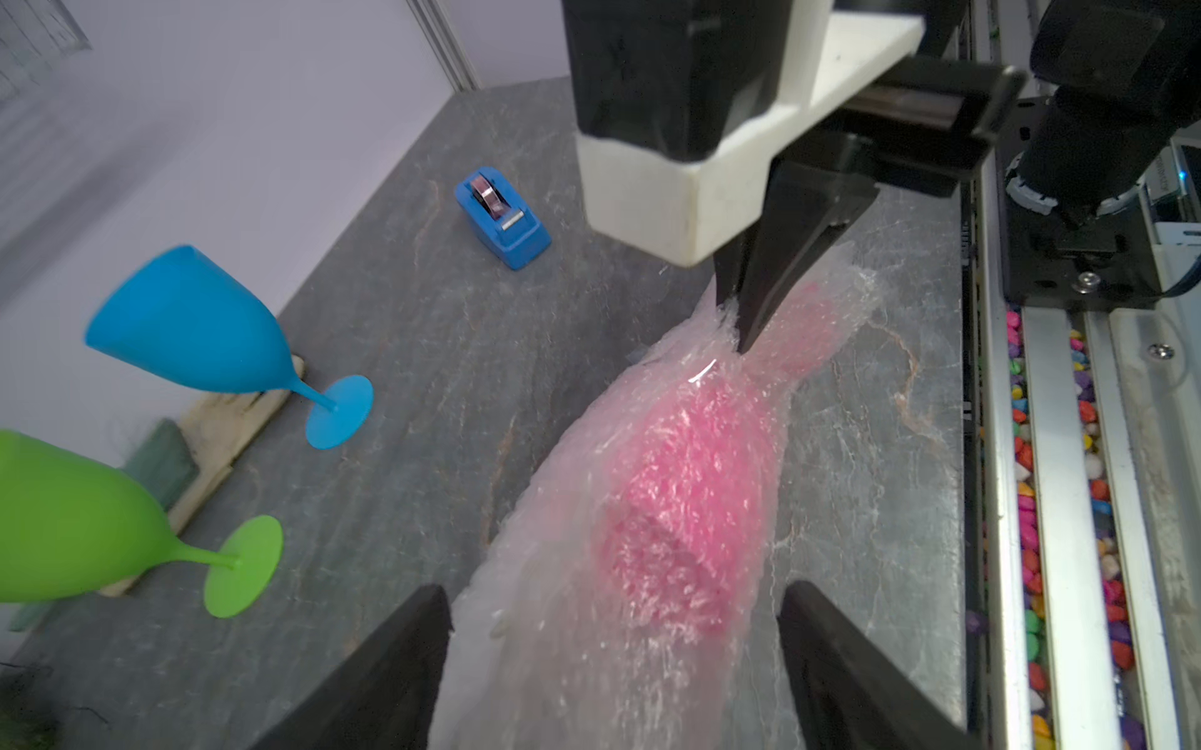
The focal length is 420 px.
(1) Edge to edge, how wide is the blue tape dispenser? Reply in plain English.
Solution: The blue tape dispenser measures 2.2 inches across.
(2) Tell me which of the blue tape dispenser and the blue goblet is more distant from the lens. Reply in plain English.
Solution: Between the blue tape dispenser and the blue goblet, the object deeper in the scene is the blue tape dispenser.
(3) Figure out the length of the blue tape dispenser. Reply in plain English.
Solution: Taking its longest dimension, the blue tape dispenser measures about 4.2 inches.
